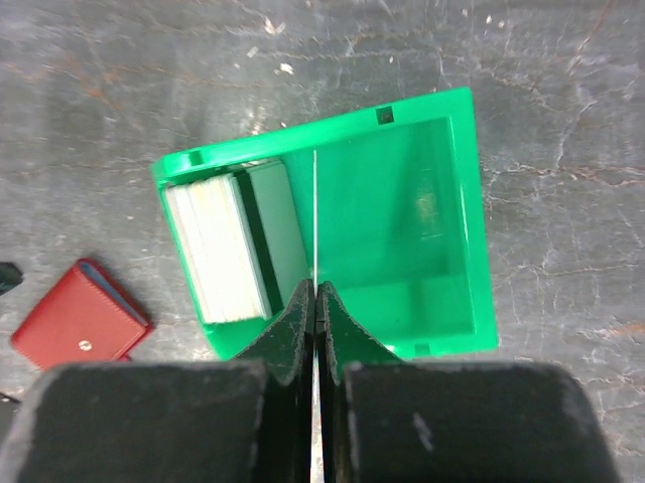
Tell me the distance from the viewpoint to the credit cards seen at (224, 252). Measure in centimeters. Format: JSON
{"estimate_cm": 22}
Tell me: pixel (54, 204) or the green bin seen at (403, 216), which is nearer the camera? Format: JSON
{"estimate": "green bin seen at (403, 216)"}
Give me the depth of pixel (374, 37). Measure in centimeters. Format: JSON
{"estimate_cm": 23}
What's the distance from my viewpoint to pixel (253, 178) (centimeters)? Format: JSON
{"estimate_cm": 23}
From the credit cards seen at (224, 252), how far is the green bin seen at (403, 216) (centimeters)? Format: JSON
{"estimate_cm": 11}
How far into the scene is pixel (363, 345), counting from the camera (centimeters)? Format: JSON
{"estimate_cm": 9}
